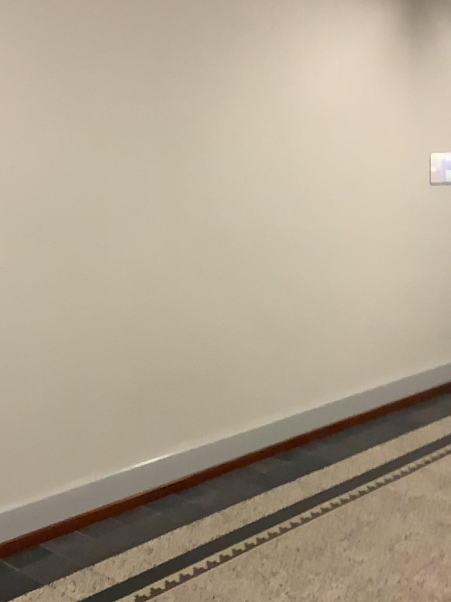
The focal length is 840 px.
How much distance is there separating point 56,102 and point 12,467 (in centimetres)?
163

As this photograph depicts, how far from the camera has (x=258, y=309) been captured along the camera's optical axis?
4801 mm

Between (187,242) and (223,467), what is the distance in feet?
4.26

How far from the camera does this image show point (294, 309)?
5012 mm

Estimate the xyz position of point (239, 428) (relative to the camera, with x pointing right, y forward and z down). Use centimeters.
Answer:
(7, 475, 71)

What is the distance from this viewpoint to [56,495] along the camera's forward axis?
12.6 feet

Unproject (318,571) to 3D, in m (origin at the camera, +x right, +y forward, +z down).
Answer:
(0.37, 3.44, 1.09)

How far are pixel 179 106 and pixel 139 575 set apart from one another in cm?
228

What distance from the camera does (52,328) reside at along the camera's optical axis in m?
3.78

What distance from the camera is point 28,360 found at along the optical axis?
3.69 meters

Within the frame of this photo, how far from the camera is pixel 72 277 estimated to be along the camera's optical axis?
12.6 feet

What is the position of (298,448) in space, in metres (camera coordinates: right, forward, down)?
(0.43, 5.04, 0.87)

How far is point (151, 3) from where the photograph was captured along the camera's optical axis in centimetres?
410

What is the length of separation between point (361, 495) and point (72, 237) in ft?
6.31

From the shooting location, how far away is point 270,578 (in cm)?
337

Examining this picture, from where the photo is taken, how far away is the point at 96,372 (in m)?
3.99
